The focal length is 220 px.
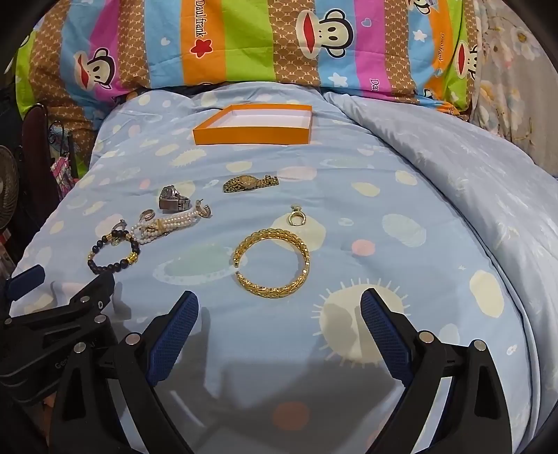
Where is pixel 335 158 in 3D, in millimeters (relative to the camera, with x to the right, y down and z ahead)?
(80, -110, 291)

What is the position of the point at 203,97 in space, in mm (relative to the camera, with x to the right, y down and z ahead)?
(-239, -423, 542)

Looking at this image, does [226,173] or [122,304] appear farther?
[226,173]

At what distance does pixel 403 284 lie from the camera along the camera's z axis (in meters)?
0.14

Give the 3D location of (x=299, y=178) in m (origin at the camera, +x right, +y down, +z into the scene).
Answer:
(0.022, -0.066, 0.249)

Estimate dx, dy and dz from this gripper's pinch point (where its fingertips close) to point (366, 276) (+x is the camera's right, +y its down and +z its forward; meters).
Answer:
(0.063, -0.006, 0.021)

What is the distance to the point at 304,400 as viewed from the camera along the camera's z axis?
0.304 ft

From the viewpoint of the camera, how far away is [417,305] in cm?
12.8

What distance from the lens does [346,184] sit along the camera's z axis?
0.24 m

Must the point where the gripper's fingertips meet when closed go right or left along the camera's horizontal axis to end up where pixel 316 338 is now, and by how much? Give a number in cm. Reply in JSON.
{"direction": "right", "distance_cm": 2.1}

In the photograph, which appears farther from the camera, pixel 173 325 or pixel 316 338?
pixel 316 338

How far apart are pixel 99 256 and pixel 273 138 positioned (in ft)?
0.98

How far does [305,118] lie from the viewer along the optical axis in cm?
45.4

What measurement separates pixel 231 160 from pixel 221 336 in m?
0.24

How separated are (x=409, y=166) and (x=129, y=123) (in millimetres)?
772

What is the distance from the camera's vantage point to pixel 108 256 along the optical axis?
16.7 cm

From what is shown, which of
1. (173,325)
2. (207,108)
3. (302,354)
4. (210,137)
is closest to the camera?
(173,325)

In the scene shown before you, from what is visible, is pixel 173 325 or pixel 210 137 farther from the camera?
pixel 210 137

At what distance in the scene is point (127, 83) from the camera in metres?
0.45

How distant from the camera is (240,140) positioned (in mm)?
334

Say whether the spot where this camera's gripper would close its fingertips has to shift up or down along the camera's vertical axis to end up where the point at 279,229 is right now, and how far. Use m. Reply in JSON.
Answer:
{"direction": "up", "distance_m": 0.041}

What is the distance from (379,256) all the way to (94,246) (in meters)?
0.28

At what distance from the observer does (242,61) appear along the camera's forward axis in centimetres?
49.0

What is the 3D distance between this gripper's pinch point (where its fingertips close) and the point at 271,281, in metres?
0.02

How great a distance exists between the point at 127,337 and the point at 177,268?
0.323ft

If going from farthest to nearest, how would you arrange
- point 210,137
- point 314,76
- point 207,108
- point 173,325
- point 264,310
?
point 314,76 → point 207,108 → point 210,137 → point 264,310 → point 173,325

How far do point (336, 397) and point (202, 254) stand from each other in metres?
0.14
